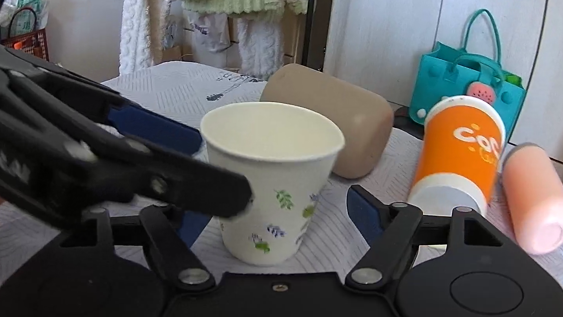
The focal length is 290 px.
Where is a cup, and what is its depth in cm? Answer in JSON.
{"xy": [272, 185], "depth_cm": 12.6}
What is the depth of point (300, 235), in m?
0.157
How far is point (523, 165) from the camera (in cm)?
19.5
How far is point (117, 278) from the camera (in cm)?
5.0
